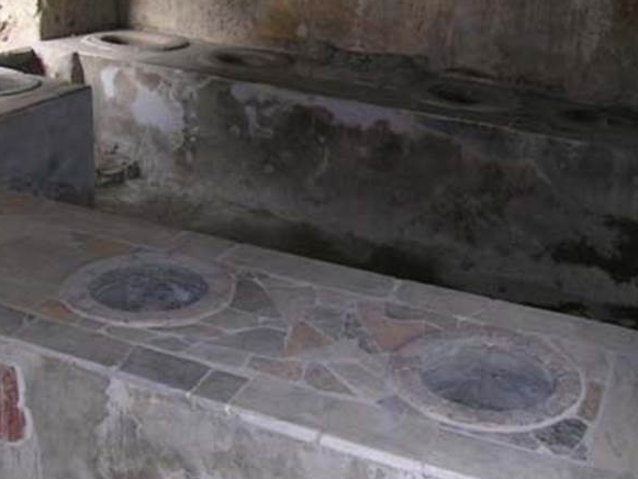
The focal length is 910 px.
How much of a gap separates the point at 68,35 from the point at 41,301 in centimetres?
454

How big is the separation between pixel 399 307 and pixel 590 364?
0.69 m

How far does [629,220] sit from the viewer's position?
5366 millimetres

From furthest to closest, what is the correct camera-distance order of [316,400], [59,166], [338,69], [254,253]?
[338,69] → [59,166] → [254,253] → [316,400]

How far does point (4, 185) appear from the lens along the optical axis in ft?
16.7

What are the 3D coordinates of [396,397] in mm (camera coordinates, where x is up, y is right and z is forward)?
(-469, 234, 2736)

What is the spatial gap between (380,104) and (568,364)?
319 centimetres

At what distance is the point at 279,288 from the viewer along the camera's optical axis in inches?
132

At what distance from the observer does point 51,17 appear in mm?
6955

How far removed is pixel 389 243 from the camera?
236 inches

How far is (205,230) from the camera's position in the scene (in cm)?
609

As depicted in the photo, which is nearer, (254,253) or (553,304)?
(254,253)

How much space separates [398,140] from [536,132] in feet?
2.89

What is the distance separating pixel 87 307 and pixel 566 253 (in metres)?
3.39

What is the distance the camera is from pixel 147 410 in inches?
106

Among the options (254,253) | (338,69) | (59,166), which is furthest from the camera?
(338,69)

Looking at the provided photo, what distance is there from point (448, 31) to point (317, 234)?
181 cm

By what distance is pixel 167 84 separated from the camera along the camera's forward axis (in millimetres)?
6330

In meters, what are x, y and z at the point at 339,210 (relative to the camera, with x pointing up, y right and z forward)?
(0.20, 0.14, 6.12)

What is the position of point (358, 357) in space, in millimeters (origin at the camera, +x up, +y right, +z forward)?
(-377, 128, 2935)

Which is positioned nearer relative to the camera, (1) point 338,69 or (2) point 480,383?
(2) point 480,383

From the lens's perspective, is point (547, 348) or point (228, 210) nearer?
point (547, 348)

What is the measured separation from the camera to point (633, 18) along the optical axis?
19.7 ft
